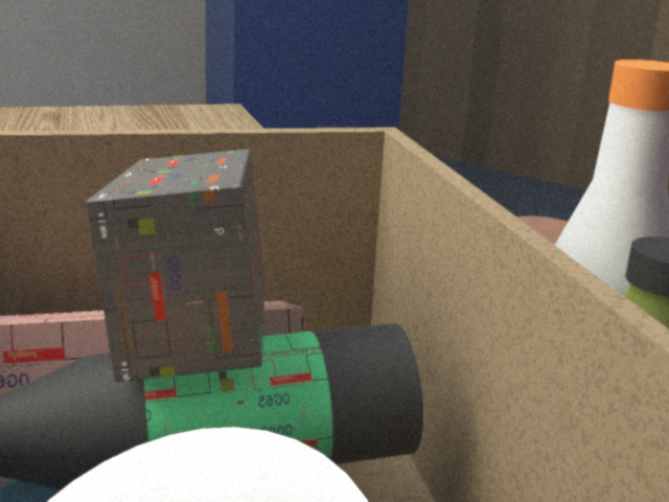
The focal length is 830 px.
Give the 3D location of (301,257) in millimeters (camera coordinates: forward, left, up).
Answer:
(510, 20, -4)

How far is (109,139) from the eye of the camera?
17.98 inches

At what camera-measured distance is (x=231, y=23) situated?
7.108 ft

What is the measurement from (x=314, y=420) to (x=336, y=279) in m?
0.186

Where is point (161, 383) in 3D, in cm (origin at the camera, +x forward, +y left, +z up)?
(33.5, 7.0, -5.4)

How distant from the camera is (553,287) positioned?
0.305m

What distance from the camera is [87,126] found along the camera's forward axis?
1206 mm

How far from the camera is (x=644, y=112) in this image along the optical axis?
0.357m

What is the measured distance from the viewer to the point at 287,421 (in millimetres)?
341

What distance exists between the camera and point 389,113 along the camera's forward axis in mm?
2350

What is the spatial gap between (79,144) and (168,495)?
23.2 cm

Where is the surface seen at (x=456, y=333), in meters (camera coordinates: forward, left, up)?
(0.398, -0.058, -0.039)

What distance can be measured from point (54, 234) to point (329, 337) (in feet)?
0.637

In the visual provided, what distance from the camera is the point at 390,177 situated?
48.7 cm

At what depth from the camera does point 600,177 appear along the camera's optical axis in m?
0.377

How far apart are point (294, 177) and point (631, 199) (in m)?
0.199
